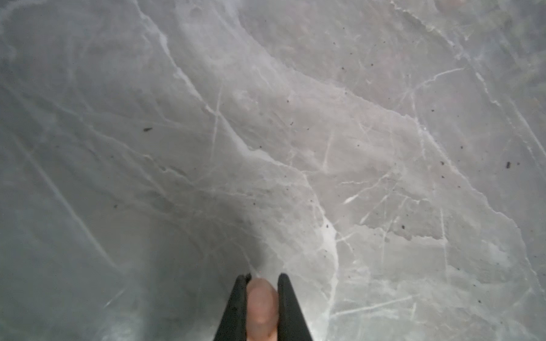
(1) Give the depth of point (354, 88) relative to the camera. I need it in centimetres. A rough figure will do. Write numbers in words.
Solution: thirteen centimetres
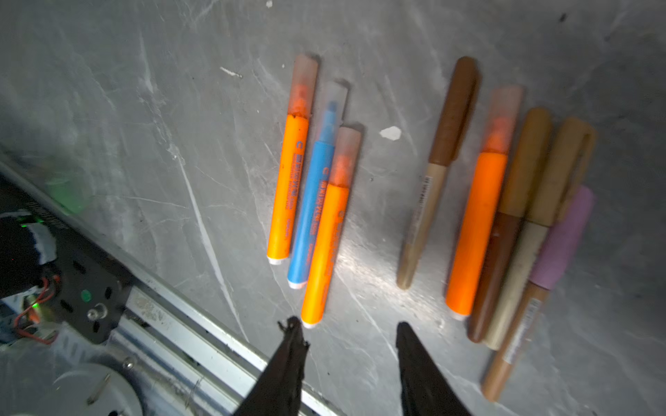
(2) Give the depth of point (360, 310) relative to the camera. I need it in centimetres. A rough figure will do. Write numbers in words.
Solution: seventeen centimetres
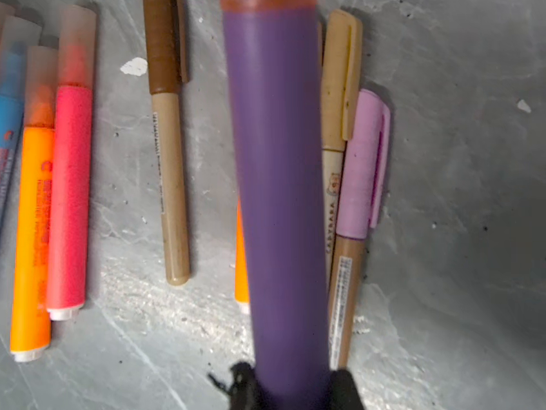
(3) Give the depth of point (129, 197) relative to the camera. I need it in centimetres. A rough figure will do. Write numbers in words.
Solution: twenty-one centimetres
